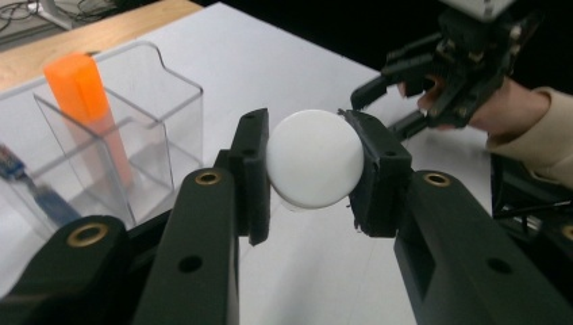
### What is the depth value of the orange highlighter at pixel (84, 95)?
6.9 inches

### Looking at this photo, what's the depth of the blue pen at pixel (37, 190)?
5.5 inches

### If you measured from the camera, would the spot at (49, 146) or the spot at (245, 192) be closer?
The spot at (245, 192)

